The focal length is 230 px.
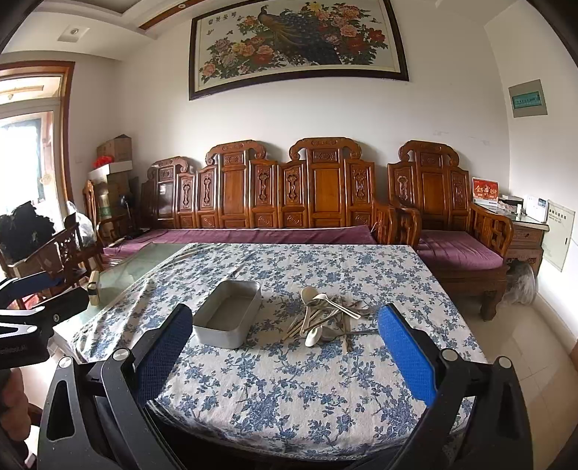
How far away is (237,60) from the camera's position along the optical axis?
57.43 inches

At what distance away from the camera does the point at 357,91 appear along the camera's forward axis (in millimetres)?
1416

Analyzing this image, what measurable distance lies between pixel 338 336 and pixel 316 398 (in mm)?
172

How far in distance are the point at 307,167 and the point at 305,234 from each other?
50.6 cm

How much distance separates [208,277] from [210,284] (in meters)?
0.057

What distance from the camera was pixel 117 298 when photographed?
0.609 meters

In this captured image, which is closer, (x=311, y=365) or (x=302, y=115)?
(x=311, y=365)

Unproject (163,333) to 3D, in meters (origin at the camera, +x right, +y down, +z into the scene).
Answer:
(-0.054, 0.042, 0.081)

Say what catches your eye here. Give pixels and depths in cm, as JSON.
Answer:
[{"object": "tin", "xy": [227, 317], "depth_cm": 54.7}]

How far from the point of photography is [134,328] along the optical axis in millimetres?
481

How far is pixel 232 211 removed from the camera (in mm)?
1746

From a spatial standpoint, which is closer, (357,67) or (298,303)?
(298,303)

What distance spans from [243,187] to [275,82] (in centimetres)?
88.9

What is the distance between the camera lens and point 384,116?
1.431 metres

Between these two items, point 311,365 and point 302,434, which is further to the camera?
point 311,365

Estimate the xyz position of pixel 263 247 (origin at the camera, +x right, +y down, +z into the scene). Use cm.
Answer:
(-11.4, 5.6, 100.5)

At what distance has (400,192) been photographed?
1.486 meters

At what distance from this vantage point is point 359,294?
0.618 meters
